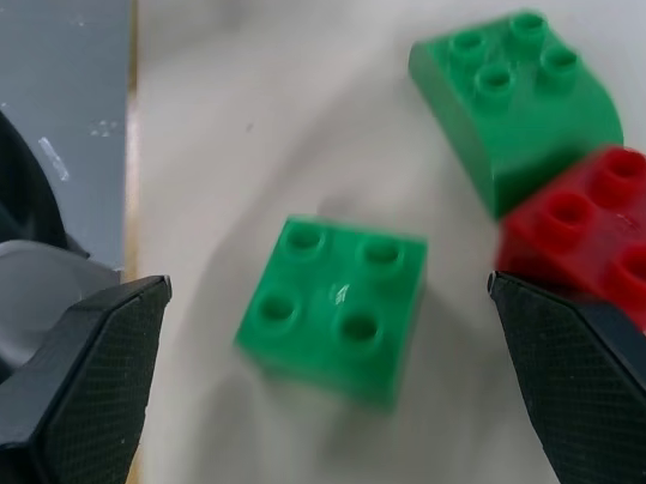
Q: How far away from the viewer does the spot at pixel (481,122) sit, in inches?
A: 4.5 inches
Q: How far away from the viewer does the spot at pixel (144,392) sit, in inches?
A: 3.3 inches
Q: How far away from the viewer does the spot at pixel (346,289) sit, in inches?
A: 3.7 inches
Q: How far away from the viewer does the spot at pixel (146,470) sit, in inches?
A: 3.9 inches
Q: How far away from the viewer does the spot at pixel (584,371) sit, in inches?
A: 2.7 inches
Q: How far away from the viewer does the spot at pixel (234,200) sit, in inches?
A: 5.4 inches
